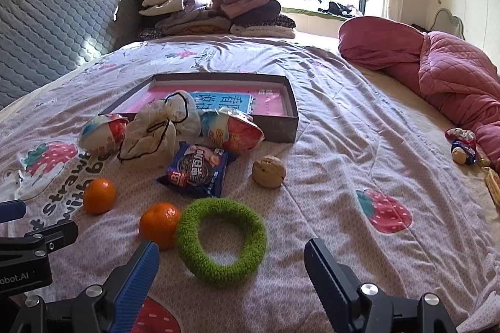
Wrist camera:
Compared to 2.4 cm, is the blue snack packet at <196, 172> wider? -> yes
